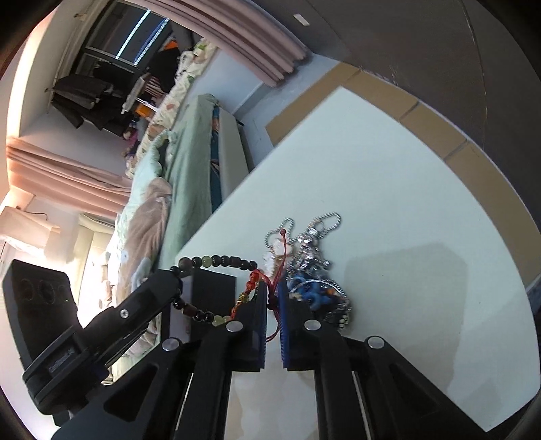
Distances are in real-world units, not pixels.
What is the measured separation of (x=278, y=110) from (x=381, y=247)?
1.351 m

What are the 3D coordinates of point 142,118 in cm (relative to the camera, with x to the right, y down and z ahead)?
(-146.4, -129.7, 179.0)

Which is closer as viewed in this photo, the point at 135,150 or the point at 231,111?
the point at 231,111

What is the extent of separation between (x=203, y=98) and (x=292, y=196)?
1.454 metres

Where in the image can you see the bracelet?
(216, 262)

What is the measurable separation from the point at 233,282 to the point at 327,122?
22.4cm

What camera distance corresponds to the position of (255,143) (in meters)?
1.280

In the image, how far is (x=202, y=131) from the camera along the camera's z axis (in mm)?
908

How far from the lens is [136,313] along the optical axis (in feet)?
0.310

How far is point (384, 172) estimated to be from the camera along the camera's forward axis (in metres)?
0.148

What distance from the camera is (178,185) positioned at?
0.636 metres

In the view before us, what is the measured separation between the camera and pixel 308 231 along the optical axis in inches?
7.55

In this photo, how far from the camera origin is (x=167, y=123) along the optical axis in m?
1.426

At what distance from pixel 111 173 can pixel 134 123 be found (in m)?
0.871

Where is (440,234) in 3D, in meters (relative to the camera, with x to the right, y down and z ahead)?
(0.112, 0.002, 0.104)

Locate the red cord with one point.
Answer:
[282,267]

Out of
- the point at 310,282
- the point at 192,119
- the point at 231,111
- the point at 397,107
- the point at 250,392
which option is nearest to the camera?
the point at 310,282

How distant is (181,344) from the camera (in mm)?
65

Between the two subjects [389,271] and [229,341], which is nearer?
[229,341]
